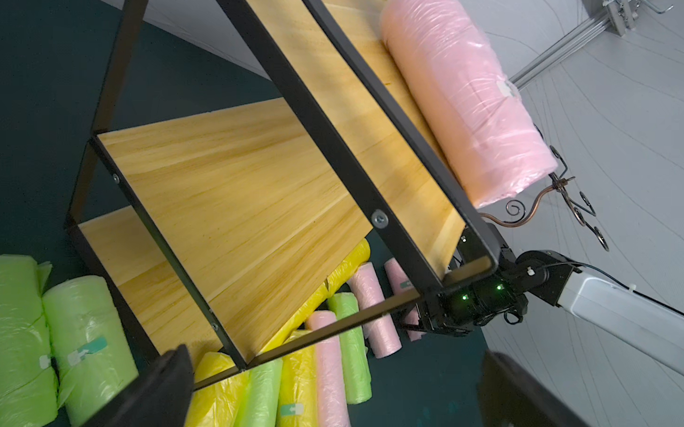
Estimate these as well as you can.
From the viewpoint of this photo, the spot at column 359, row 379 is 0.456 metres away.
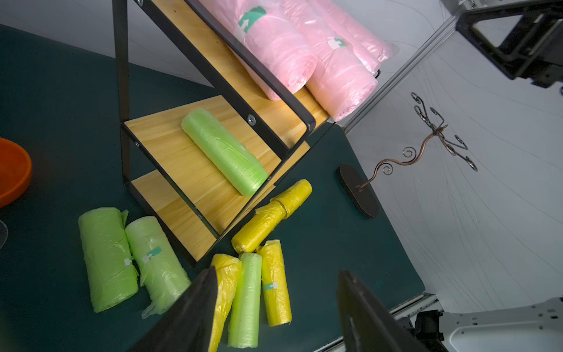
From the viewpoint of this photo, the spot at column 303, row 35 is 0.177 metres away.
